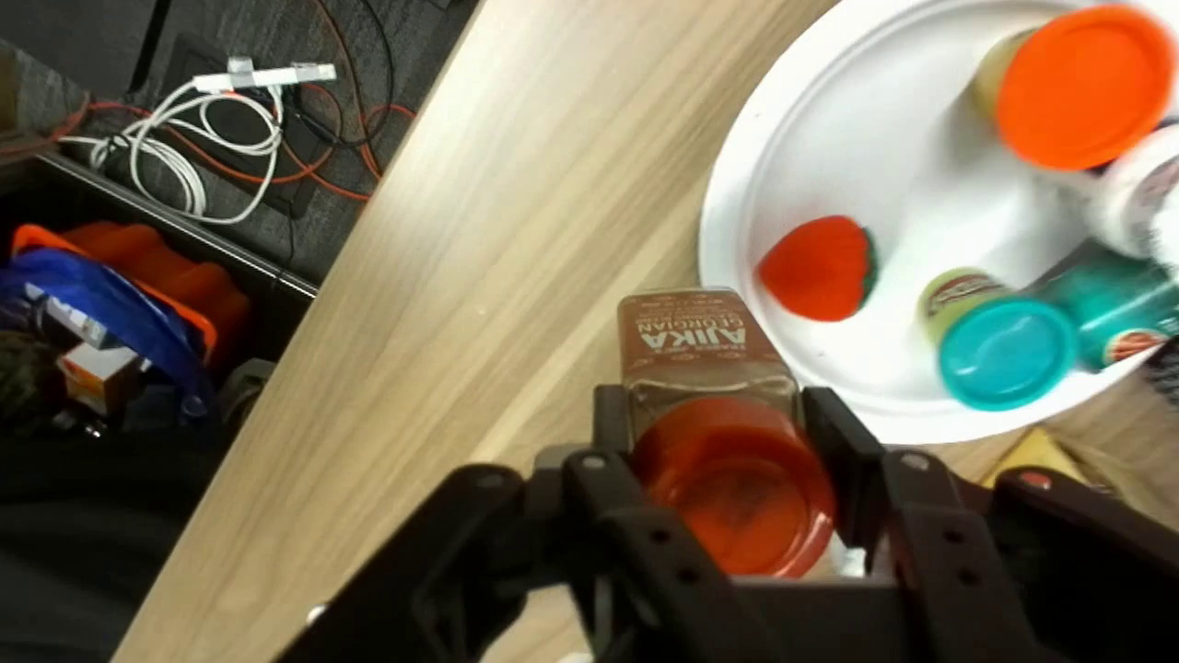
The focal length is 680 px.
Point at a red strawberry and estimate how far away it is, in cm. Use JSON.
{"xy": [821, 267], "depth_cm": 30.1}
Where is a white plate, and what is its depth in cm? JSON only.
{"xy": [737, 212], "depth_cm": 28.9}
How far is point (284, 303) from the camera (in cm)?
148.0
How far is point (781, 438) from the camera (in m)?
0.136
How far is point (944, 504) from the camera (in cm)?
11.1
